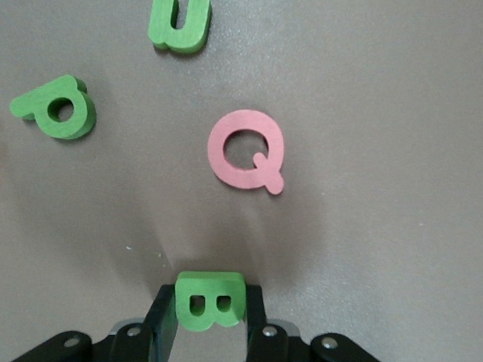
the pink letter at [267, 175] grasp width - 0.031 m
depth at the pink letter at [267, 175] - 0.143 m
